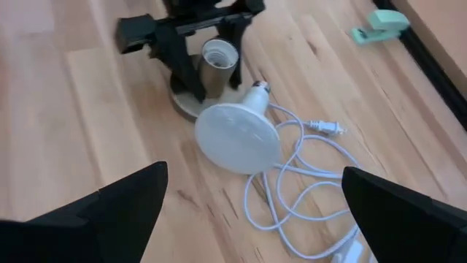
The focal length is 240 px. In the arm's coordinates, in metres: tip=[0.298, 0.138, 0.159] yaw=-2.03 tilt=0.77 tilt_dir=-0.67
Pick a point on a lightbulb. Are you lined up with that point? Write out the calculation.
Lightbulb: at (236, 134)
Spot straight below the gripper: (214, 206)
Gap right in the picture ~ 0.012 m
Gap up in the picture ~ 0.065 m
Picture right, in the arm's axes = (cos(yaw), sin(yaw)) = (cos(-2.03), sin(-2.03)) = (-0.443, -0.896)
Picture up, in the arm's axes = (-sin(yaw), cos(yaw)) = (0.896, -0.443)
Move = gap right * picture right + gap up * picture up = 0.012 * (-0.443, -0.896) + 0.065 * (0.896, -0.443) = (0.053, -0.040) m
New position = tip + move = (0.298, 0.138) + (0.053, -0.040) = (0.351, 0.098) m
Distance to move = sqrt(0.053**2 + (-0.040)**2) = 0.066 m
Lined up (within 0.02 m)? 0.066 >= 0.02, so no
